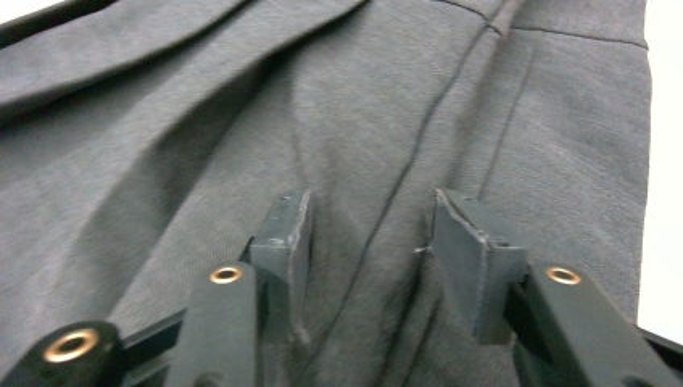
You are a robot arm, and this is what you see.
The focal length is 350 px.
- If I'm looking through this camera, how far away is the spot at pixel (600, 45), in mm? Answer in a sentence.
- Seen from the camera, the spot at pixel (600, 45) lies at a depth of 162 millimetres.
- how far away is the spot at pixel (472, 279) from the camera in this shot
Answer in mm. Answer in a sentence.
- The z-distance from the camera to the spot at pixel (472, 279) is 75 millimetres.
- Find the distance between the spot at pixel (70, 242) and the camera. Answer in mm. Answer in a sentence.
- The image puts the spot at pixel (70, 242) at a depth of 115 millimetres.
